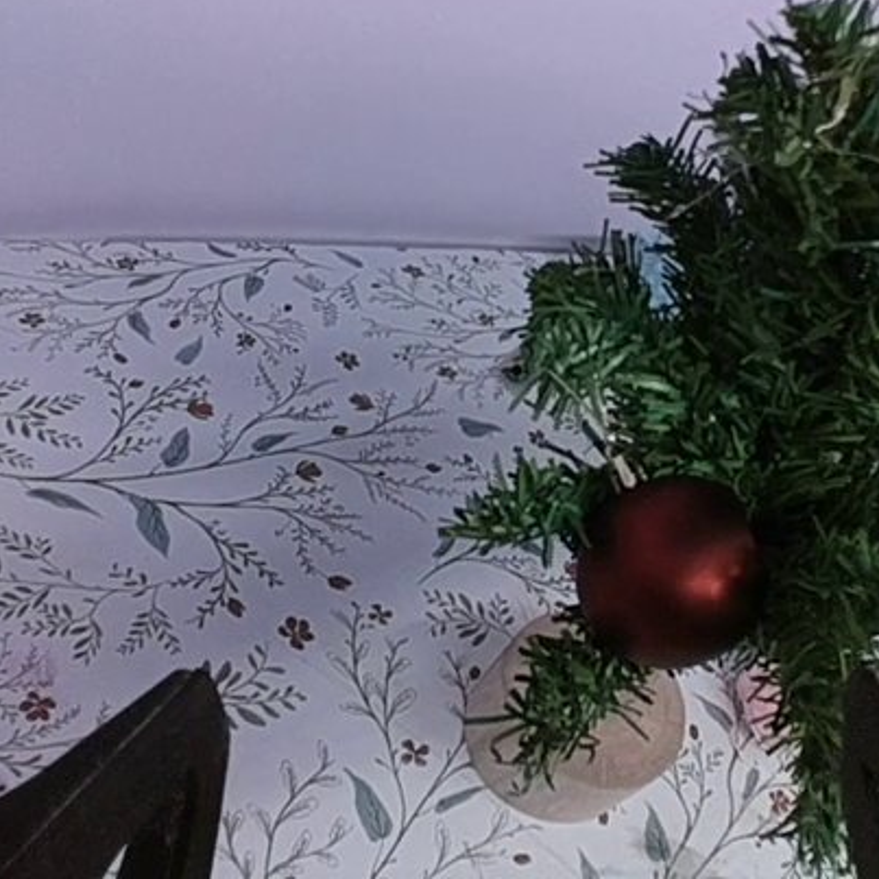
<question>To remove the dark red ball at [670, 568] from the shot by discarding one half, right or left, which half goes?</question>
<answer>Right</answer>
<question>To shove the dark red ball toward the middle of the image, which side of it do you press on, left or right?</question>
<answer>Right</answer>
